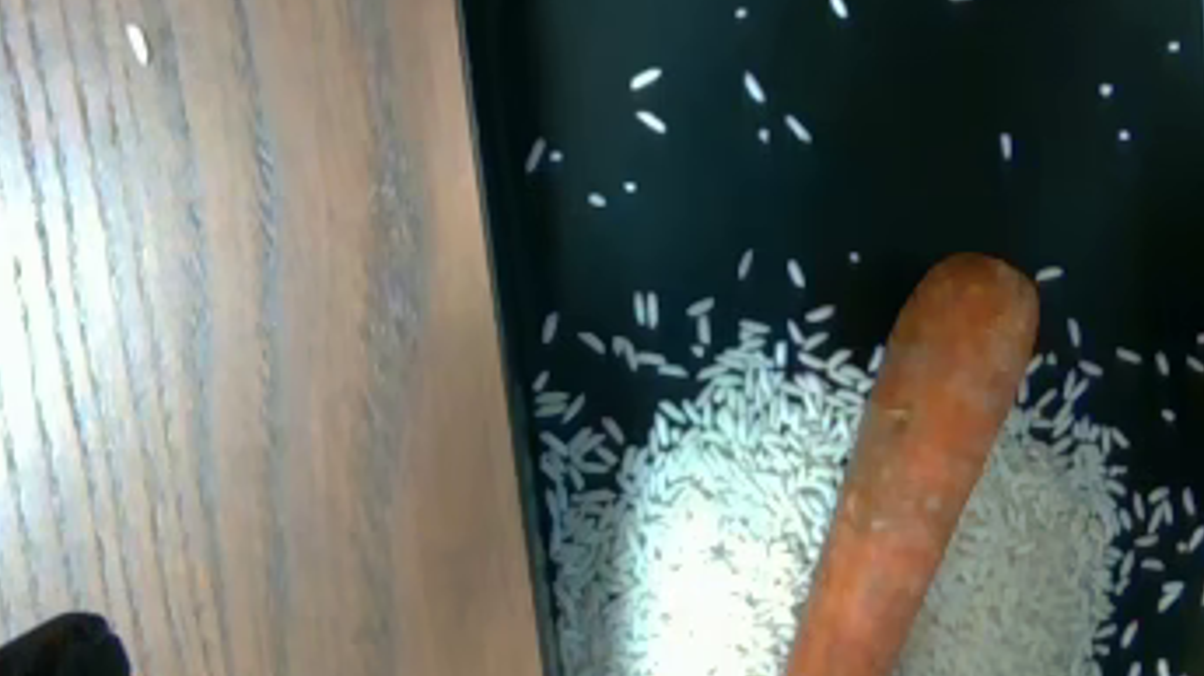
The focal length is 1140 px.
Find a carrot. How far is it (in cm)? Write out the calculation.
Position in the image: (964, 341)
Endpoints: (830, 532), (931, 571)
Apparent size = sqrt((931 - 830)^2 + (571 - 532)^2) = 108 px
Real size ≈ 2.1 cm
Distance = focal length * real size / apparent size = 1140 * 2.1 / 108 = 22.2 cm
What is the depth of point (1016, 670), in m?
0.26
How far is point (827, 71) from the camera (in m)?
0.24
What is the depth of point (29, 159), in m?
0.20
